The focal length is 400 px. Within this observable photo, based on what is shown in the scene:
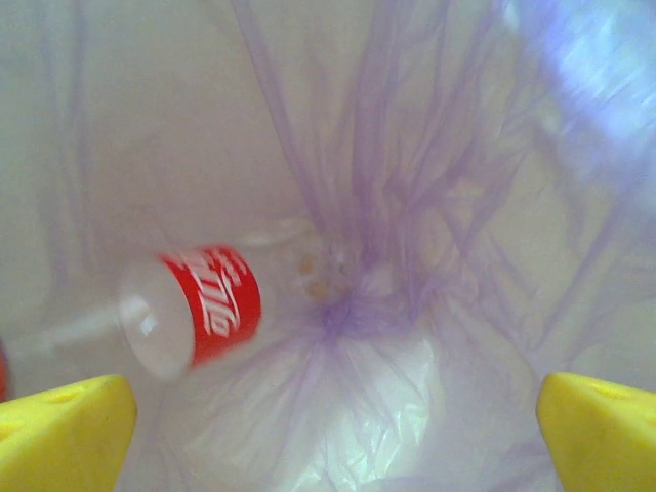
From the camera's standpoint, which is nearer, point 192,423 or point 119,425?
point 119,425

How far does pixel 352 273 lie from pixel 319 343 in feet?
0.212

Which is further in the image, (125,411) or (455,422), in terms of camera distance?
(455,422)

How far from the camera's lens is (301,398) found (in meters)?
0.319

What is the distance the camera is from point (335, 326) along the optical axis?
1.092ft

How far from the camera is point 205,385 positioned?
32.2cm

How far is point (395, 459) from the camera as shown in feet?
1.008

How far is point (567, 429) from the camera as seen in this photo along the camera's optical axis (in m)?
0.083

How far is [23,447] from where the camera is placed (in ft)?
0.209

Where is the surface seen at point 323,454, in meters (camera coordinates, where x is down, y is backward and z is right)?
(0.161, -0.309, -0.004)

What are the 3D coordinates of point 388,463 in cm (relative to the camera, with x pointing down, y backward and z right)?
(16.7, -30.7, 4.6)

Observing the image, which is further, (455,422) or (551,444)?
(455,422)

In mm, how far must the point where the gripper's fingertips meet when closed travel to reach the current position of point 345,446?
248

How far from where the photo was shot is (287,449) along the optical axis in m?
0.310

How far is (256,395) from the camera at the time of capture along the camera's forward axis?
32.0cm

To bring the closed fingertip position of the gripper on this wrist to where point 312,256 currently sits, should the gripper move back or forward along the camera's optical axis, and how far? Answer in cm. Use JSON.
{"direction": "forward", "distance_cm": 24.9}

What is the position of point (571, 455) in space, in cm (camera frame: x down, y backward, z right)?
(4.3, -8.2, 5.0)

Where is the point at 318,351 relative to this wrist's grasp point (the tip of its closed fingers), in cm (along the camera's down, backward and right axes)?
(5.1, -23.5, -1.0)

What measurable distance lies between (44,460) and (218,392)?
0.268 metres

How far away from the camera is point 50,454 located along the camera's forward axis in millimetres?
69

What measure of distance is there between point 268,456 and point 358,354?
0.104 meters

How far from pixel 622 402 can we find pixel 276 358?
0.913 feet

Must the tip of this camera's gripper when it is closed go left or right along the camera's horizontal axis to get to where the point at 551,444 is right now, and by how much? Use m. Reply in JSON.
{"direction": "right", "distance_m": 0.048}

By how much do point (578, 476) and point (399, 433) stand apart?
0.254 metres
